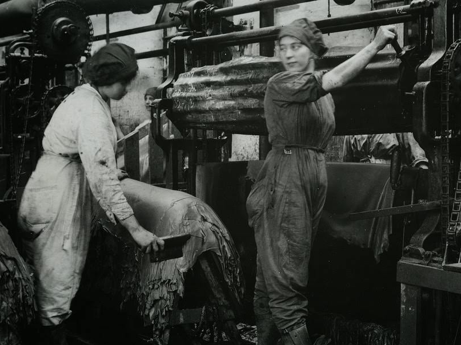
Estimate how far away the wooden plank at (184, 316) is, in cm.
412.5
